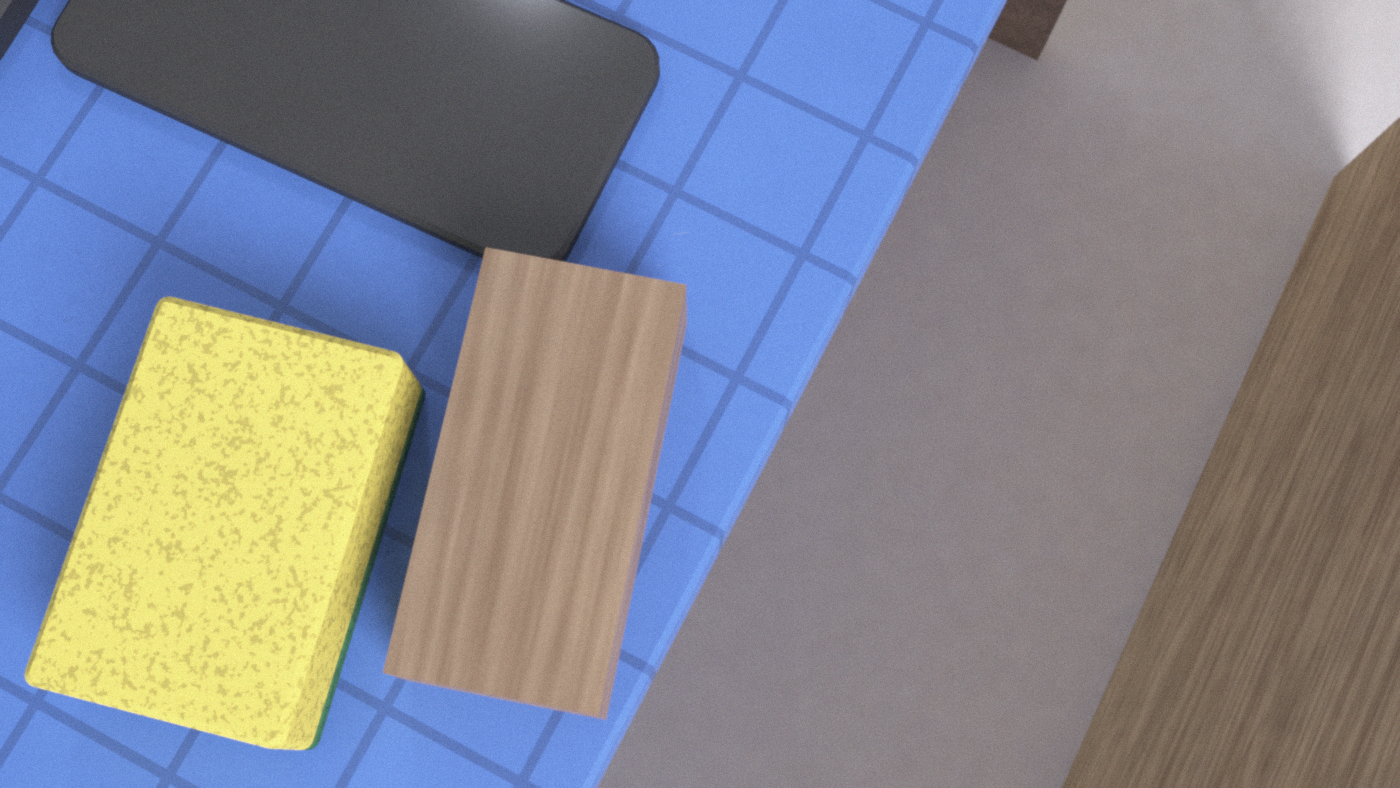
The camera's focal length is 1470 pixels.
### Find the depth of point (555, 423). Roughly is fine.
Close to 354 millimeters.

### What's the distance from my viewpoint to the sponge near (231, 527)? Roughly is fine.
It's 347 millimeters away.

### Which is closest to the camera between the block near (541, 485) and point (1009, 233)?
Should be the block near (541, 485).

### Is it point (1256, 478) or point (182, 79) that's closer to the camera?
Point (182, 79) is closer.

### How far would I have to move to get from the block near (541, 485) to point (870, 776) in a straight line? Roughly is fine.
It comes to 965 millimeters.

